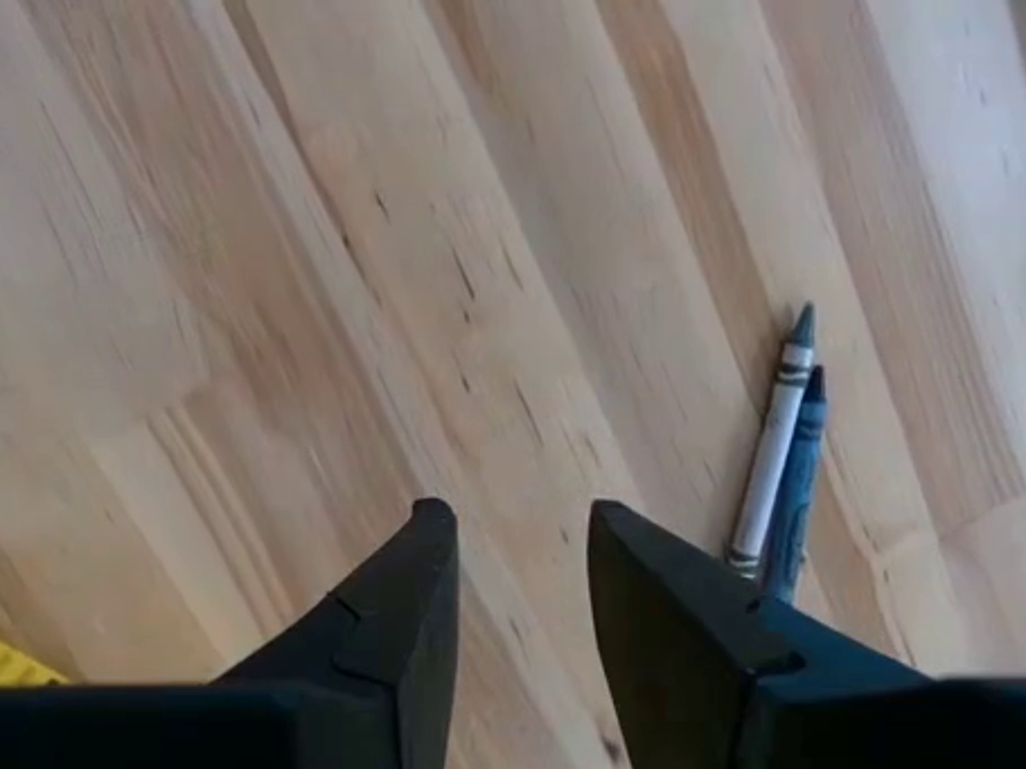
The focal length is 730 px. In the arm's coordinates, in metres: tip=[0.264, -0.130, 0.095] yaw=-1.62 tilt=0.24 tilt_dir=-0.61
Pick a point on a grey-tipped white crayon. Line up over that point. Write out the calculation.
Grey-tipped white crayon: at (745, 551)
Going straight down, the gripper lands at: (456, 413)
Gap right in the picture ≈ 0.092 m
Gap up in the picture ≈ -0.046 m
Picture right, in the arm's axes = (cos(yaw), sin(yaw)) = (cos(-1.62), sin(-1.62)) = (-0.049, -0.999)
Picture up, in the arm's axes = (-sin(yaw), cos(yaw)) = (0.999, -0.049)
Move = gap right × picture right + gap up × picture up = 0.092 × (-0.049, -0.999) + (-0.046) × (0.999, -0.049) = (-0.050, -0.090) m
Goal = tip + move = (0.264, -0.130) + (-0.050, -0.090) = (0.214, -0.220) m
Length of the move = √((-0.050)² + (-0.090)²) = 0.103 m
Lined up to begin with (within 0.02 m)? 0.103 ≥ 0.02, so no
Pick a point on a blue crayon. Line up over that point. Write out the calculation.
Blue crayon: at (799, 474)
Going straight down, the gripper lands at: (456, 413)
Gap right in the picture ≈ 0.108 m
Gap up in the picture ≈ -0.021 m
Picture right, in the arm's axes = (cos(yaw), sin(yaw)) = (cos(-1.62), sin(-1.62)) = (-0.049, -0.999)
Picture up, in the arm's axes = (-sin(yaw), cos(yaw)) = (0.999, -0.049)
Move = gap right × picture right + gap up × picture up = 0.108 × (-0.049, -0.999) + (-0.021) × (0.999, -0.049) = (-0.026, -0.107) m
Goal = tip + move = (0.264, -0.130) + (-0.026, -0.107) = (0.238, -0.237) m
Length of the move = √((-0.026)² + (-0.107)²) = 0.110 m
Lined up to begin with (within 0.02 m)? 0.110 ≥ 0.02, so no
